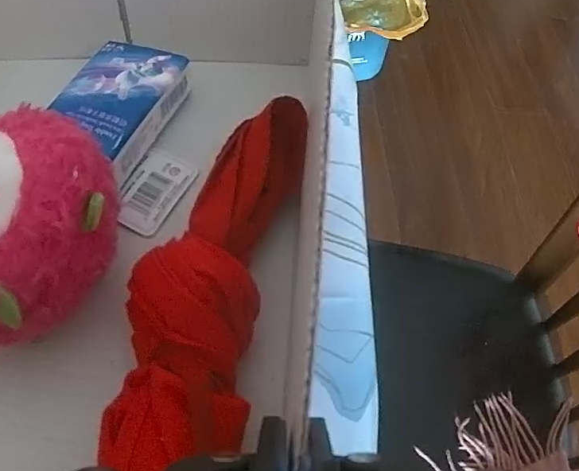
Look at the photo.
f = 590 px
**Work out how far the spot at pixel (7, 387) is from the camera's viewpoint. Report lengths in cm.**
The depth is 19.9 centimeters.

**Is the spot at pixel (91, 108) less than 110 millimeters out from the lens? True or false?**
False.

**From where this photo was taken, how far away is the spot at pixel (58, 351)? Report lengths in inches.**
The spot at pixel (58, 351) sits about 8.6 inches away.

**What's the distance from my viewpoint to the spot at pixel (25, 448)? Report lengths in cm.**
Close to 18.7 centimeters.

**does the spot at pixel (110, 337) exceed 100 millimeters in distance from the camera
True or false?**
True.

